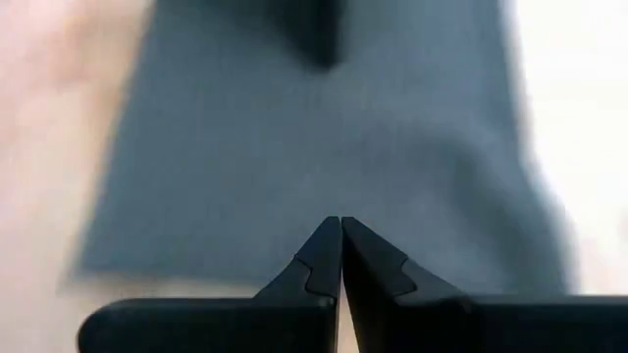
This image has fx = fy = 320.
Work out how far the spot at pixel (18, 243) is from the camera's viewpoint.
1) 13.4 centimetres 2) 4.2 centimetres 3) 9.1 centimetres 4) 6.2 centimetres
1) 13.4 centimetres

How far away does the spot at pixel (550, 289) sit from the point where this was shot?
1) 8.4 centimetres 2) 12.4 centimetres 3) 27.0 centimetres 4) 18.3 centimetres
4) 18.3 centimetres

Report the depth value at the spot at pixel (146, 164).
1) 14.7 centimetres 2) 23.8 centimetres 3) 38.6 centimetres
1) 14.7 centimetres

